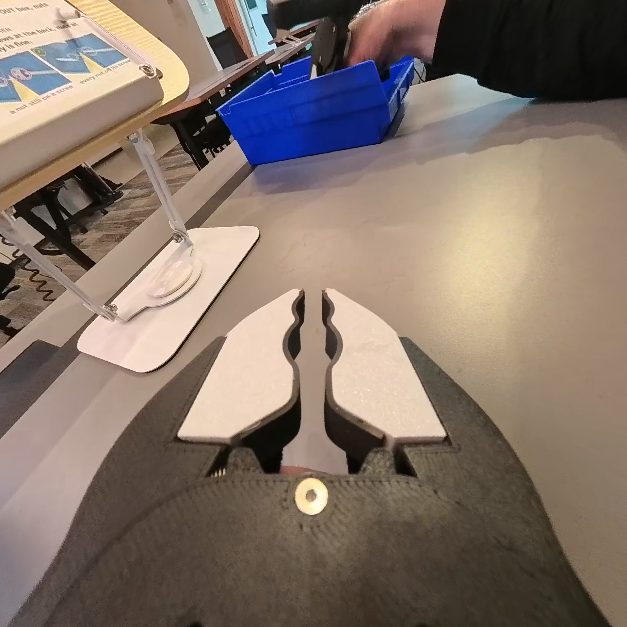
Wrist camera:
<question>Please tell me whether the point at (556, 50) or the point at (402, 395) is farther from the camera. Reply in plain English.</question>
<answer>I think the point at (556, 50).</answer>
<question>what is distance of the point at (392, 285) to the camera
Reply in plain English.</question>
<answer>Looks like 0.229 meters.</answer>
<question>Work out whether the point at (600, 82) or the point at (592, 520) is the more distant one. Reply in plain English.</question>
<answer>The point at (600, 82) is the farther one.</answer>
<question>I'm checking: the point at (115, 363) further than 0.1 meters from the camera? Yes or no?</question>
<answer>yes</answer>
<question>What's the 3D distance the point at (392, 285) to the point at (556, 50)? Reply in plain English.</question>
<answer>Roughly 0.338 meters in a straight line.</answer>
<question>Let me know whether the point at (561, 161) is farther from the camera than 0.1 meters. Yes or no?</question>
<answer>yes</answer>
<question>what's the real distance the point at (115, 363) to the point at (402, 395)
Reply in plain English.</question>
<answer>Estimated: 0.305 meters.</answer>
